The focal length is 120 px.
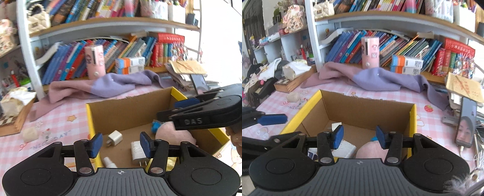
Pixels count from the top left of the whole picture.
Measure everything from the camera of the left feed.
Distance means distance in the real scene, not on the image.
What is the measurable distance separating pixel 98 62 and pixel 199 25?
66.1cm

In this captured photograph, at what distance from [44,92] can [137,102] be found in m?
0.487

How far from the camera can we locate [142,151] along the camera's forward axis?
0.262 metres

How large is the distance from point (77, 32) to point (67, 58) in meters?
0.212

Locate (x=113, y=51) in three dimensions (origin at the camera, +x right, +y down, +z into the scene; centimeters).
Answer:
(-3.8, -24.4, 60.1)

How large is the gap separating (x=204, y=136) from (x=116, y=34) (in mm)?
700

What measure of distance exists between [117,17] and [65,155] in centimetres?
56.0

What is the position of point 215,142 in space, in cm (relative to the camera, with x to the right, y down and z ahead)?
(19.9, 8.9, 18.4)

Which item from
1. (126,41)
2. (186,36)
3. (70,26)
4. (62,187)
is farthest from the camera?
(186,36)

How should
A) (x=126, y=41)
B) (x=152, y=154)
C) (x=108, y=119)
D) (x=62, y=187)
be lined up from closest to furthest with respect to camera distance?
(x=62, y=187)
(x=152, y=154)
(x=108, y=119)
(x=126, y=41)

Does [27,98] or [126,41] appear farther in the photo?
[126,41]

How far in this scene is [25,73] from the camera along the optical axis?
1.906 feet

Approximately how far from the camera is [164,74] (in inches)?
26.41

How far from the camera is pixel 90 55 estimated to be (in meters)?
0.502

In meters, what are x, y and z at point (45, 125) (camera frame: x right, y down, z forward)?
(-0.283, 0.099, 0.381)

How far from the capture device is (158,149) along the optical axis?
82mm

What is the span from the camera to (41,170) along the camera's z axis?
0.050m

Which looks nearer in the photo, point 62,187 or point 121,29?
point 62,187

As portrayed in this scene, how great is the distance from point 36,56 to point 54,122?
15.61 inches

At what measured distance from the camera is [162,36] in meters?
0.645

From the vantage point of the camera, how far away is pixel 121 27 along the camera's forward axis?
664 mm

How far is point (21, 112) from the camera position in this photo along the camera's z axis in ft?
1.260
